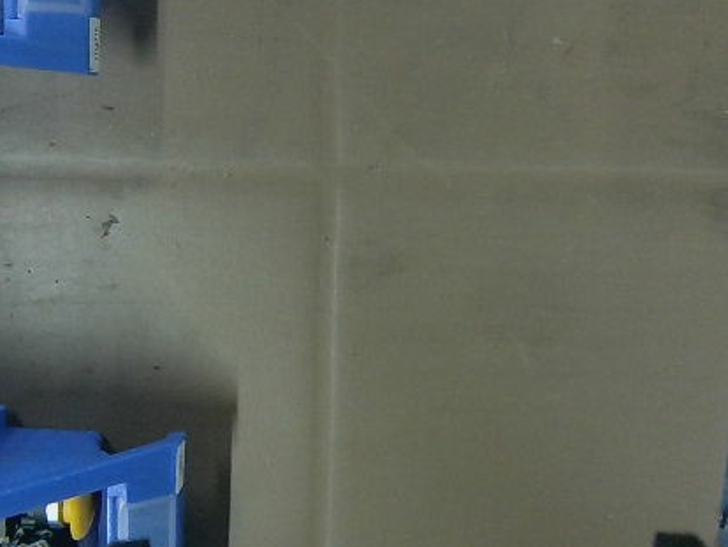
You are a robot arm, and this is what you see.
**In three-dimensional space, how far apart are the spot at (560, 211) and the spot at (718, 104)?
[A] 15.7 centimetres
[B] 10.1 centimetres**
B

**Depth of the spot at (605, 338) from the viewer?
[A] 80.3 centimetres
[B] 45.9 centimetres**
B

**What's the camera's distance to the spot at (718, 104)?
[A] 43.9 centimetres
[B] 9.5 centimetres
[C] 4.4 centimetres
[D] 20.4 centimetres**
A

